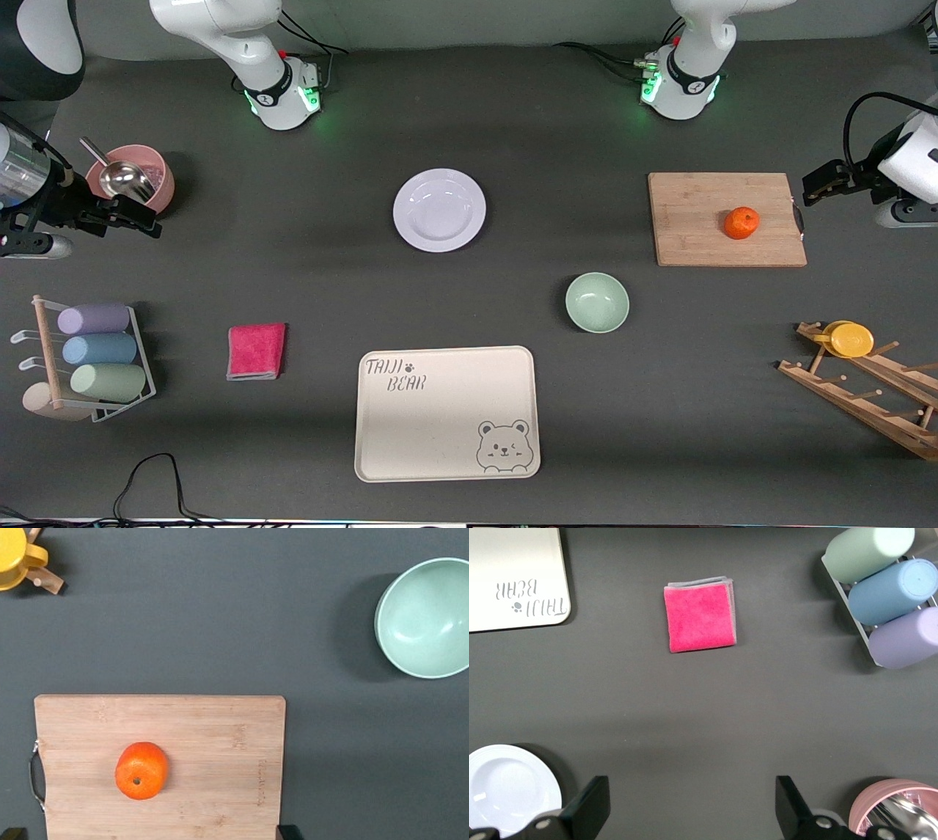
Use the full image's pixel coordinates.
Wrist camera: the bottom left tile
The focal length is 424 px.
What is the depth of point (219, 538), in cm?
51.7
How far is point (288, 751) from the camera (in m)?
0.571
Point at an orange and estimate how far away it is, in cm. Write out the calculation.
Pixel: (141, 768)
Opposite edges: (142, 742), (142, 800)
Apparent size = 800 - 742 = 58 px
Actual size ≈ 7.2 cm
Depth = focal length * actual size / apparent size = 424 * 7.2 / 58 = 52.6 cm
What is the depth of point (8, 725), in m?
0.587
